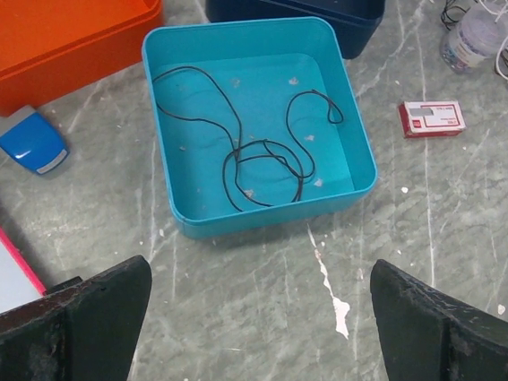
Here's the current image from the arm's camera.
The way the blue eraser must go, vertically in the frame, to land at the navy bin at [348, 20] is up.
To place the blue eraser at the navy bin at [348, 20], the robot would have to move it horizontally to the right in the image.
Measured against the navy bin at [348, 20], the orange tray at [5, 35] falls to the left in the image.
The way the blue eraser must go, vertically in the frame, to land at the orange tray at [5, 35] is up.
